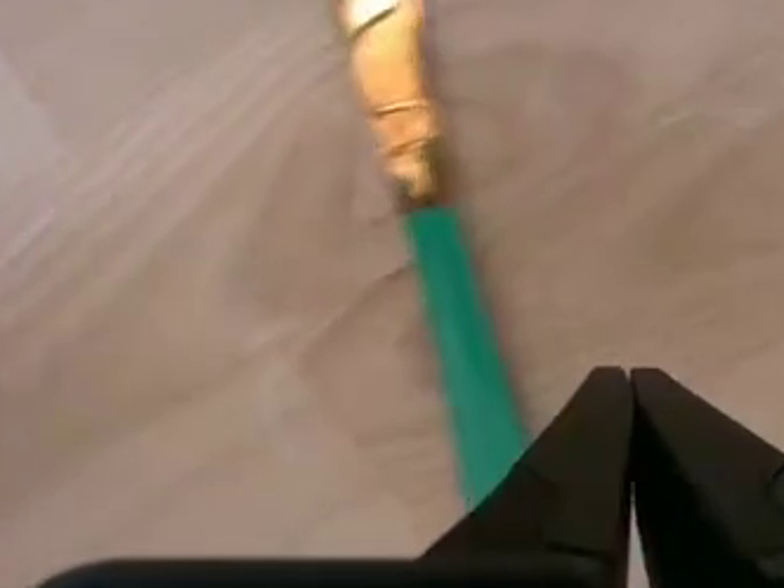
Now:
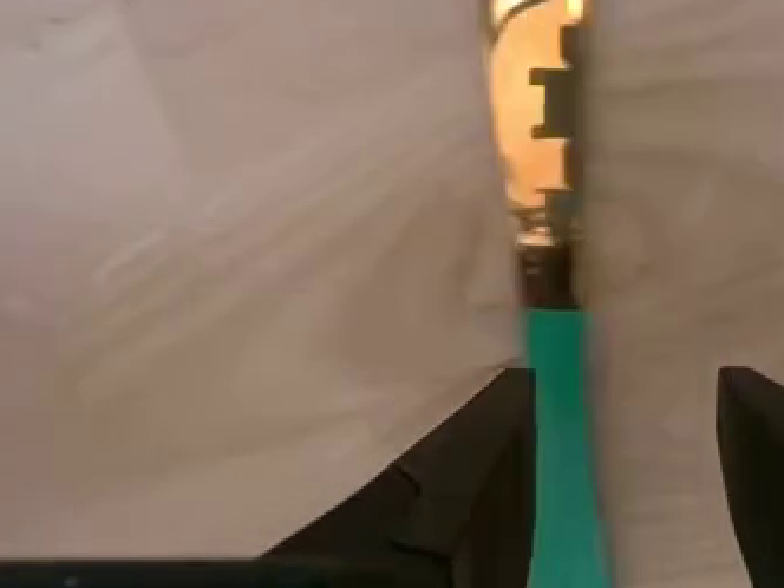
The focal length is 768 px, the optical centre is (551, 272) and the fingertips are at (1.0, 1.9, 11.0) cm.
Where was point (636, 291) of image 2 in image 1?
[503, 182]
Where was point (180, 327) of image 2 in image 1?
[90, 296]
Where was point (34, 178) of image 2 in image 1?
out of view
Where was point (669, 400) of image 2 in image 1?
[551, 273]
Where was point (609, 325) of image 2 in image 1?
[485, 217]
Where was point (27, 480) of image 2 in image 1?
out of view
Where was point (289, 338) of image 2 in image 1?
[198, 286]
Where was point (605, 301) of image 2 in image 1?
[478, 195]
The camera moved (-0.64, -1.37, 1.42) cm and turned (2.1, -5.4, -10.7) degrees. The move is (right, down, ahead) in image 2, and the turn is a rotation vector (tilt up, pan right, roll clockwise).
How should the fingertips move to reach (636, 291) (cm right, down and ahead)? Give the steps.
Same point in image 1: (503, 182)
Lens distortion: small
Without the rotation = (503, 182) rotated by (-2.1, 5.4, 10.7) degrees = (590, 210)
Disparity in y = 210 - 291 = -81 px
Pixels from centre = 210 - 272 = -62 px
Depth = (focal length × move down - pixels from centre × move ahead) / disparity = (768 × (-1.37) - (-62) × 1.42) / (-81) = (-1052.16 - (-88.04)) / (-81) = -964.12 / (-81) = 11.9 cm
Right of the camera = (x - centre x) × depth / focal length = (636 - 551) × 11.9 / 768 = 1.3 cm
Down from the camera = (y - centre y) × depth / focal length = (291 - 272) × 11.9 / 768 = 0.3 cm
From the fingertips = (right, down, depth) - fingertips = (1.3, 0.3, 11.9) - (1.0, 1.9, 11.0) = (0.3, -1.6, 0.9) cm
Is that point where the fingertips would close? maybe
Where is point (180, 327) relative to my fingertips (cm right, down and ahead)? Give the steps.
Same point in image 1: (90, 296)
Lens distortion: small
Without the rotation = (90, 296) rotated by (-2.1, 5.4, 10.7) degrees = (184, 247)
Disparity in y = 247 - 327 = -80 px
Pixels from centre = 247 - 272 = -25 px
Depth = (focal length × move down - pixels from centre × move ahead) / disparity = (768 × (-1.37) - (-25) × 1.42) / (-80) = (-1052.16 - (-35.5)) / (-80) = -1016.66 / (-80) = 12.7 cm
Right of the camera = (x - centre x) × depth / focal length = (180 - 551) × 12.7 / 768 = -6.1 cm
Down from the camera = (y - centre y) × depth / focal length = (327 - 272) × 12.7 / 768 = 0.9 cm
From the fingertips = (right, down, depth) - fingertips = (-6.1, 0.9, 12.7) - (1.0, 1.9, 11.0) = (-7.1, -1.0, 1.7) cm
Is that point where the fingertips would close? no
